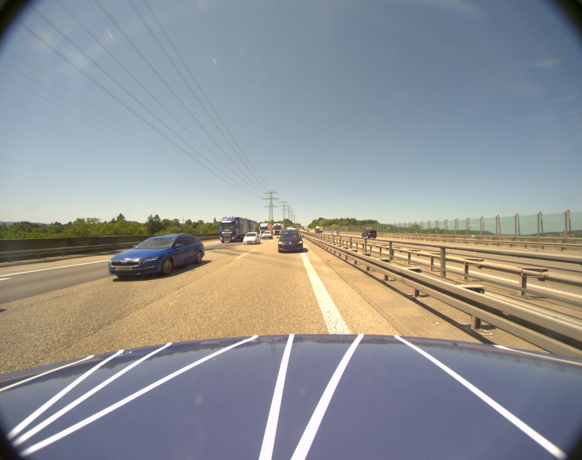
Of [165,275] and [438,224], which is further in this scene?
[438,224]

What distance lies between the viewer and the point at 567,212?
17.8m

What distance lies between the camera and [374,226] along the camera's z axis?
59.6 meters

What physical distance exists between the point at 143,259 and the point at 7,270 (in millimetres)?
10133

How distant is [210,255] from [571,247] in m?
28.7

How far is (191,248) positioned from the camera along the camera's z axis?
954cm

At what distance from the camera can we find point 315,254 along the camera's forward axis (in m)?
13.6

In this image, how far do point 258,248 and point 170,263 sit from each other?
40.0ft

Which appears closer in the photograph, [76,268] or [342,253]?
[342,253]

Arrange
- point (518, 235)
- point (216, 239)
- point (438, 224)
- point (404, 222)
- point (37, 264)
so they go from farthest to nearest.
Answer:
point (404, 222), point (216, 239), point (438, 224), point (518, 235), point (37, 264)

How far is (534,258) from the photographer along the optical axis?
13.1 metres

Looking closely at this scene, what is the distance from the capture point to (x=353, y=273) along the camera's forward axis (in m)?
7.22

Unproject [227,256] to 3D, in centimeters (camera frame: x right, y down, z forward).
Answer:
(-440, 165, 1390)

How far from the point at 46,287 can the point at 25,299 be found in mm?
1580

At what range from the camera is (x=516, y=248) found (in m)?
21.0

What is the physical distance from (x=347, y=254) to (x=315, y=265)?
2.24 meters

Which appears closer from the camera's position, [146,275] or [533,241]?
[146,275]

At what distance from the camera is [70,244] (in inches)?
604

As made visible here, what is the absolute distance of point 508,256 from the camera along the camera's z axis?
46.9ft

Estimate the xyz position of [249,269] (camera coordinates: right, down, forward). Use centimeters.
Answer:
(-188, 163, 901)

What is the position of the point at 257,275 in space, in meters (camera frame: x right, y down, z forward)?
(-1.31, 1.63, 7.70)

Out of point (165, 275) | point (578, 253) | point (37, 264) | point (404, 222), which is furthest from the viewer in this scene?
point (404, 222)

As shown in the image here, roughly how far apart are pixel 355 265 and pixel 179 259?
7034mm
